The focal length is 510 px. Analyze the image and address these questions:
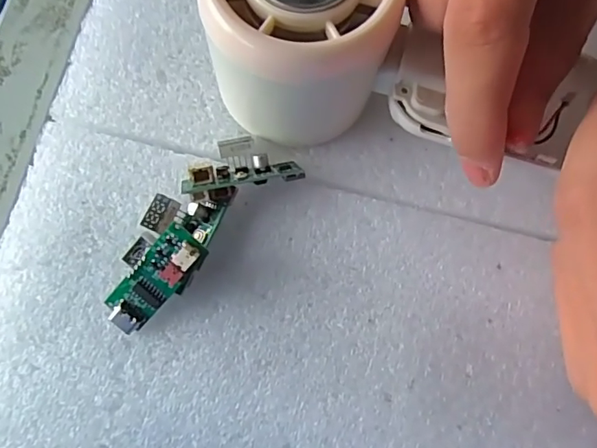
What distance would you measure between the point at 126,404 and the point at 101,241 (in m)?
0.053

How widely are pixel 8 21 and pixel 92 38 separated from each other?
73 mm

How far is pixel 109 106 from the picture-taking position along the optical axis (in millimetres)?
178

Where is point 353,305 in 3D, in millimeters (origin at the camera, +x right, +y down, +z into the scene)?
(18, 26, 163)

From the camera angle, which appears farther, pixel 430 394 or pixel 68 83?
pixel 68 83

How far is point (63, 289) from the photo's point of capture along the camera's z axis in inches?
6.51

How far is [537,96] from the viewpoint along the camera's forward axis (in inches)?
5.45

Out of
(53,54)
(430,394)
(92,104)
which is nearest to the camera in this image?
(430,394)

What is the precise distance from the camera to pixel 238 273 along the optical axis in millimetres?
166

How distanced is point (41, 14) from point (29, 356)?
0.155 meters

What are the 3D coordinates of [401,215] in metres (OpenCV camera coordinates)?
(0.034, -0.003, 0.169)

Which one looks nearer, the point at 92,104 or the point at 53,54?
the point at 92,104

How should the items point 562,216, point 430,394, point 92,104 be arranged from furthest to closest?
point 92,104 → point 430,394 → point 562,216

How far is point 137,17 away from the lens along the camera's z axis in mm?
188

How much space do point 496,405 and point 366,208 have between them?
0.073 meters

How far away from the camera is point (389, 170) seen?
0.566ft

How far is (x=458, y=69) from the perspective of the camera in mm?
124

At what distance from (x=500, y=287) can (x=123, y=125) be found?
0.138m

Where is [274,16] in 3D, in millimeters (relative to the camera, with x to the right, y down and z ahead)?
(-6, -52, 127)

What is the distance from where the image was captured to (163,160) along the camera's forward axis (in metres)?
0.174

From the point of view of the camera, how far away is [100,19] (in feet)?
0.614

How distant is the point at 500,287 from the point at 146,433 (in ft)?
0.397

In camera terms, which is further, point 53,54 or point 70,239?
point 53,54
